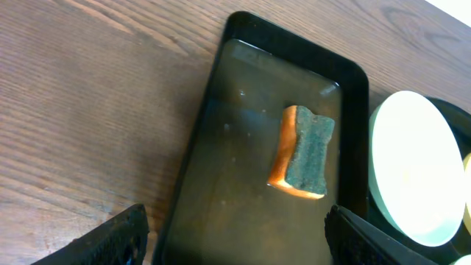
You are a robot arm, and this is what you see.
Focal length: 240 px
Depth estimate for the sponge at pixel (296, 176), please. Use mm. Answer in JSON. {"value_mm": 232}
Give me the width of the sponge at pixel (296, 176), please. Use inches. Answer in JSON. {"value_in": 1.9}
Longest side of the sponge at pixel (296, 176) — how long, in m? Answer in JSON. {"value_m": 0.088}
